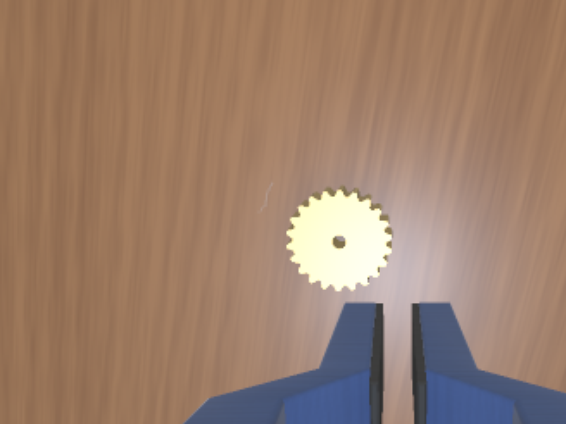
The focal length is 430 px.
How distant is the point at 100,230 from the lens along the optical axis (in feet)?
0.654

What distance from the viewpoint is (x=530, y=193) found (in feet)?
0.489

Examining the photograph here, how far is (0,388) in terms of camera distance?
0.769 feet

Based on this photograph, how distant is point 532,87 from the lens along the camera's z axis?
13.8 centimetres

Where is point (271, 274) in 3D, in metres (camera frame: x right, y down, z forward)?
(-0.002, 0.025, 0.186)

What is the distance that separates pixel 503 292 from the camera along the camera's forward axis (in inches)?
6.40

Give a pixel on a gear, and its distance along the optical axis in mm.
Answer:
(333, 252), 167 mm

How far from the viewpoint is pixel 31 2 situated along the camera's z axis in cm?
17.9

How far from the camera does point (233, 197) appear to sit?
0.592ft

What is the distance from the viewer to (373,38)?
14.9cm
